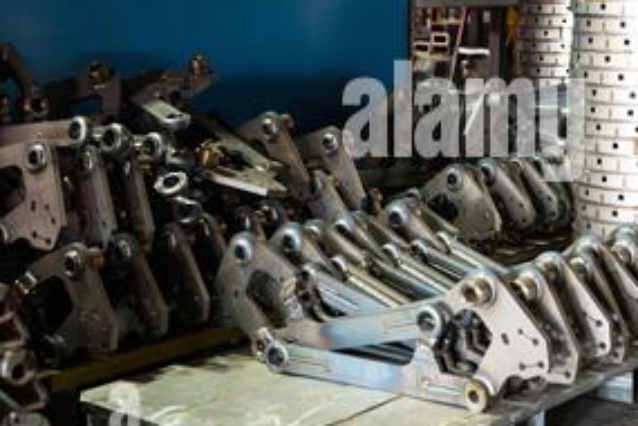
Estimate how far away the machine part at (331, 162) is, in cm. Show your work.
Endpoints: (321, 128), (356, 210)
Real size ≈ 38.4 cm
Apparent size = √((356 − 321)² + (210 − 128)²) = 89 px
Focal length ≈ 1210 px
Depth = focal length × real size / apparent size = 1210 × 38.4 / 89 = 522.1 cm
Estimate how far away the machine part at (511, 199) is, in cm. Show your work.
Endpoints: (490, 158), (528, 229)
Real size ≈ 38.2 cm
Apparent size = √((528 − 490)² + (229 − 158)²) = 81 px
Depth = focal length × real size / apparent size = 1210 × 38.2 / 81 = 570.6 cm
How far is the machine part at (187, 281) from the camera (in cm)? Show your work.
Endpoints: (165, 225), (203, 325)
Real size ≈ 38.3 cm
Apparent size = √((203 − 165)² + (325 − 225)²) = 107 px
Depth = focal length × real size / apparent size = 1210 × 38.3 / 107 = 433.1 cm
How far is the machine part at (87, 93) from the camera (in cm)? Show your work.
Endpoints: (42, 90), (122, 90)
Real size ≈ 30.4 cm
Apparent size = 122 − 42 = 80 px
Depth = focal length × real size / apparent size = 1210 × 30.4 / 80 = 459.8 cm
